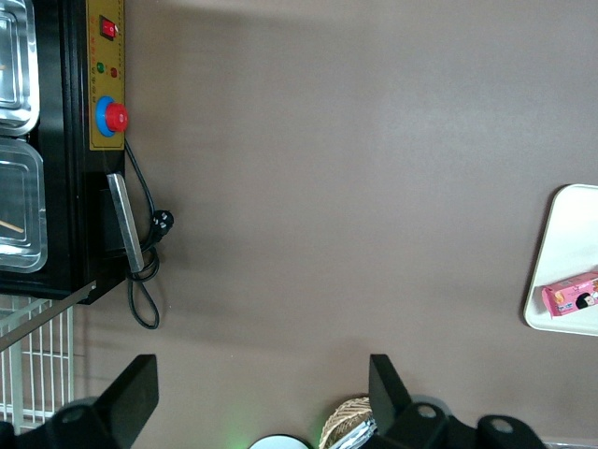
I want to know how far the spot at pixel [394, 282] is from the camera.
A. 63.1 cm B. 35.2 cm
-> A
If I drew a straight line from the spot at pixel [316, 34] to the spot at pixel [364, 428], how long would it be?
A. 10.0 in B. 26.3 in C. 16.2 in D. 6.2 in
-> B
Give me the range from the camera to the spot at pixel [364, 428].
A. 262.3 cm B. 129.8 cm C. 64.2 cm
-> C
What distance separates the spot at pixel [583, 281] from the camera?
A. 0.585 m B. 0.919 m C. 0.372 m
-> A
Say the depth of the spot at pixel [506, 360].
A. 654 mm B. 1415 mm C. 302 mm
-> A
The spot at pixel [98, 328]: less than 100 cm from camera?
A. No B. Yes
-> B
